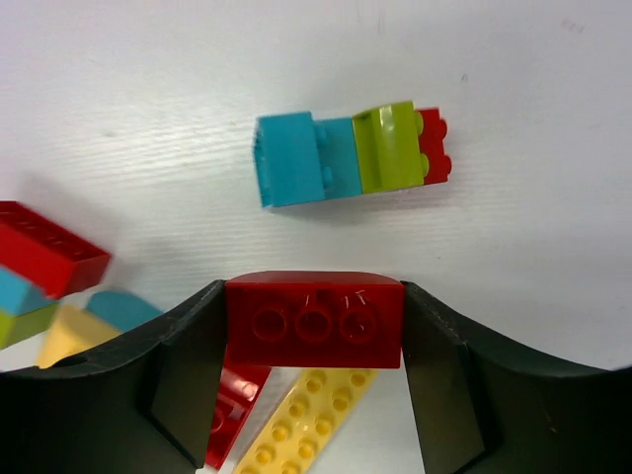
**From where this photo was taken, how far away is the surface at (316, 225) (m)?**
0.20m

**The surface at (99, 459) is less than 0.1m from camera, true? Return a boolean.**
true

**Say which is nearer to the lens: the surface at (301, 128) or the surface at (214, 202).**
the surface at (301, 128)

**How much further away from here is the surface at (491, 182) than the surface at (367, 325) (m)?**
0.05m

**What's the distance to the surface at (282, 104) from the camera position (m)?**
0.19m

